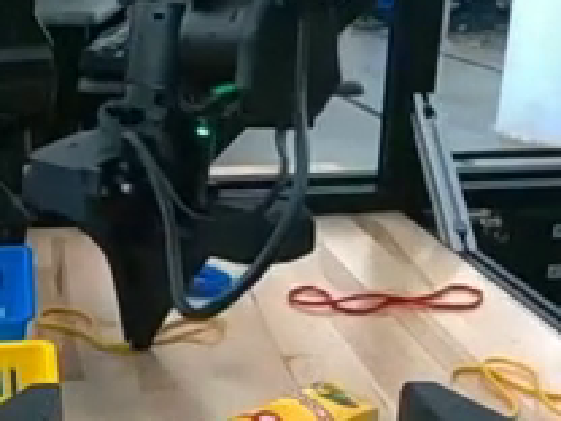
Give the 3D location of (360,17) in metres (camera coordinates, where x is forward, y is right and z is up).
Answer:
(0.779, 0.065, 0.165)

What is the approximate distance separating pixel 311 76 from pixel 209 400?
18.0cm

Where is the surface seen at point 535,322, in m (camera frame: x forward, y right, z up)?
(0.594, 0.163, -0.074)

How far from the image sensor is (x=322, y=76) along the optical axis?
1.477 ft

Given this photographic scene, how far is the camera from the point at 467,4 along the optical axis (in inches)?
199.00

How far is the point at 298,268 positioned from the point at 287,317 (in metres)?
0.094

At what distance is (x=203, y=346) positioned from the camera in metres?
0.535

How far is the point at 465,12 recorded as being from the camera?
16.613 feet

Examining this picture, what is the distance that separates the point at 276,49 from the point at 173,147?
0.076 meters

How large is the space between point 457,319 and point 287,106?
0.747 feet

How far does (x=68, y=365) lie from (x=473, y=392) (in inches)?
9.07

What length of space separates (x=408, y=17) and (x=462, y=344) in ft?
1.056

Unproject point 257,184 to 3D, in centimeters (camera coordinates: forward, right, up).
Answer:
(82.9, -2.4, 2.3)

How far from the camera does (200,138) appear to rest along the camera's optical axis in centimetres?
46.9

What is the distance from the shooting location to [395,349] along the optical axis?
1.793 ft

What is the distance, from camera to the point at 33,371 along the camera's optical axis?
1.276 ft

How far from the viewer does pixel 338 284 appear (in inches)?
25.22

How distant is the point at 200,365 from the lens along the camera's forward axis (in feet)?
1.677
